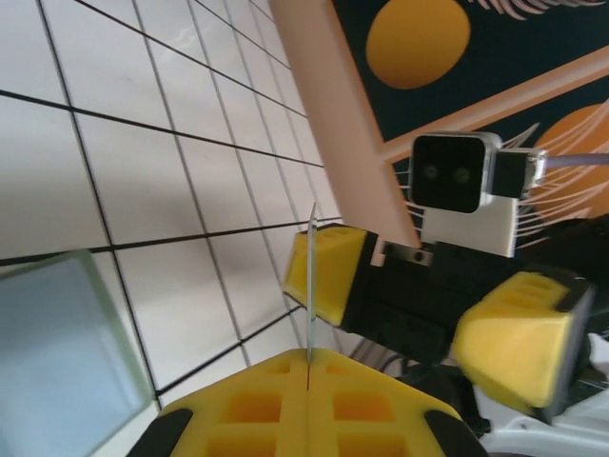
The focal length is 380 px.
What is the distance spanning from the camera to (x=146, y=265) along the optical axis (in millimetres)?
267

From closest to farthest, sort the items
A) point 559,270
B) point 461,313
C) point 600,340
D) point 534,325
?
point 534,325 < point 559,270 < point 461,313 < point 600,340

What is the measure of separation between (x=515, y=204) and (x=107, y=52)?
31.6 centimetres

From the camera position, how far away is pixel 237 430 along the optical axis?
0.059 meters

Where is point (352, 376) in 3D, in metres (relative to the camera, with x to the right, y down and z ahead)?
(0.010, 0.030, 0.076)

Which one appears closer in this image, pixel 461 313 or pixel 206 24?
pixel 461 313

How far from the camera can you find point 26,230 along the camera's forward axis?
20.3cm

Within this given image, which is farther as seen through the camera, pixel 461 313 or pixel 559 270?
pixel 461 313

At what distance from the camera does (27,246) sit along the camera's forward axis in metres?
0.201

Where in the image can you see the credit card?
[311, 276]

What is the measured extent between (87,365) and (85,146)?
144 mm

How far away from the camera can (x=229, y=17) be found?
21.30 inches

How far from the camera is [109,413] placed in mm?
204

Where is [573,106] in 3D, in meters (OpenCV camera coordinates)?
(0.429, -0.197, 0.590)

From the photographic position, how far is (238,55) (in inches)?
20.66

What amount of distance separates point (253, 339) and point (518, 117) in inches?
22.35

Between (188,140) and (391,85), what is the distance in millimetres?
475

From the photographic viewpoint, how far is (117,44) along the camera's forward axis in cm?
31.4
